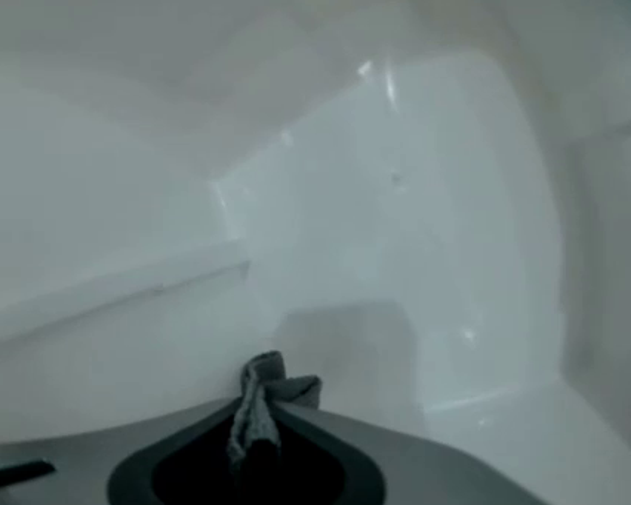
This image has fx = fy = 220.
> Identify the one closer to the camera: the point at (467, 317) or the point at (310, 419).
The point at (310, 419).
> Identify the one closer to the camera: the point at (369, 99) or the point at (233, 427).
The point at (233, 427).
> Not the pixel distance, the real one: how far is the point at (360, 279) from the point at (467, 317) in centimeters?
6.2 centimetres.
> What depth would a depth sensor at the camera report for the point at (360, 279) in centimeters?
12.6 centimetres.
> Tell me the distance from the viewpoint to the point at (433, 313). Measure in centimeters.
11.6 centimetres.
> Along the viewing direction, how far away is the point at (431, 295) in centimeters?
11.6 centimetres.
> Distance between the point at (310, 419) and the point at (233, 427) please
Measure in centimeters.
3.2 centimetres.
